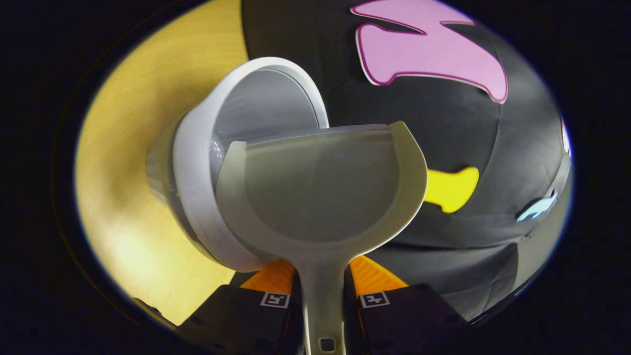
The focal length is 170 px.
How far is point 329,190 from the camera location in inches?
7.02

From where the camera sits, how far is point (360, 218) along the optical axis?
16.3cm

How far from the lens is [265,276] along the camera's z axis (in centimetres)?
9.6

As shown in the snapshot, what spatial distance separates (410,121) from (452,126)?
0.10 m

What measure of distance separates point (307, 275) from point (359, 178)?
0.12 m

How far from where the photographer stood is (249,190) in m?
0.18

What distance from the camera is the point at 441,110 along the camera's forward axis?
0.25 meters

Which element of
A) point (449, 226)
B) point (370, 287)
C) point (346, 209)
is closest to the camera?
point (370, 287)

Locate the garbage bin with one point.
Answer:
(196, 170)

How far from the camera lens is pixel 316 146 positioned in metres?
0.19

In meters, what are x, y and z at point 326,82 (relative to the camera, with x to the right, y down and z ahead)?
(0.023, -0.241, 0.316)

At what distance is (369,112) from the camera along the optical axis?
32.9 cm

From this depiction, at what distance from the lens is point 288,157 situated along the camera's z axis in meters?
0.20

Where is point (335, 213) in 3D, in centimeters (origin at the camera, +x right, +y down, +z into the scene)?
(2.1, 4.3, 16.8)

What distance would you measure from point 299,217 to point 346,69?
330 mm

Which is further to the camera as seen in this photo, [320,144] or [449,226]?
[449,226]

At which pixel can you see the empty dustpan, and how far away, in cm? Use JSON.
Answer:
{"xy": [322, 189], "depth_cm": 17.9}

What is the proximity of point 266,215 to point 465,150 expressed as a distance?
0.45m

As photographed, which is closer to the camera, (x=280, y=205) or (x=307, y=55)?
(x=280, y=205)
